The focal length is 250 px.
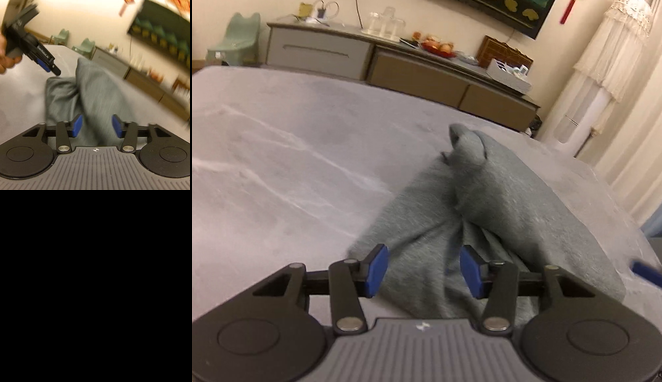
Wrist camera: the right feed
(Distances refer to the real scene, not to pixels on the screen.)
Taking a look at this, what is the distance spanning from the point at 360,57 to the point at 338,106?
979 millimetres

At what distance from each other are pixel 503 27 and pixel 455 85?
67.4cm

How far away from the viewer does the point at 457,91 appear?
4.401 feet

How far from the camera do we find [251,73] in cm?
37.2

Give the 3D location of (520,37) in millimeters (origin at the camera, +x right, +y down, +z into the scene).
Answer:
(679, -1122, 1464)

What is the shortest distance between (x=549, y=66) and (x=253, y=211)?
6.925 feet

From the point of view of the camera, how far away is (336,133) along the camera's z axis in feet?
1.035

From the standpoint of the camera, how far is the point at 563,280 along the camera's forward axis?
83 mm

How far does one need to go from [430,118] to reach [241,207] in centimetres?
36.8

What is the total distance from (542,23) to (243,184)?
1922 millimetres

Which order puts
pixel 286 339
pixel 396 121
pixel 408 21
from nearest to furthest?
pixel 286 339 → pixel 396 121 → pixel 408 21

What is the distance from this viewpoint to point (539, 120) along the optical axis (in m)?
1.813

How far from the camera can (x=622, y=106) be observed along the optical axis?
1.371 metres

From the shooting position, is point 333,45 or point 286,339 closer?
point 286,339

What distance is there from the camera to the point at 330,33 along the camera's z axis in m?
1.025

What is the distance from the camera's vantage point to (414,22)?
132.9cm

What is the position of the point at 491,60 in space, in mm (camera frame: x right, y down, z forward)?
(450, -911, 1521)

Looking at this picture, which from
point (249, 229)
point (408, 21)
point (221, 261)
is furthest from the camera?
point (408, 21)

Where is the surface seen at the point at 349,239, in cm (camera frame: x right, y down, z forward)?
(-6.8, 4.3, 20.8)

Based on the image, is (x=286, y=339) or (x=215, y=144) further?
(x=215, y=144)

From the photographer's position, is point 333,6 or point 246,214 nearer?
point 246,214

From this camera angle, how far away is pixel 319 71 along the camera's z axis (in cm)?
115.4

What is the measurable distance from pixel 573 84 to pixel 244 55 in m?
2.228
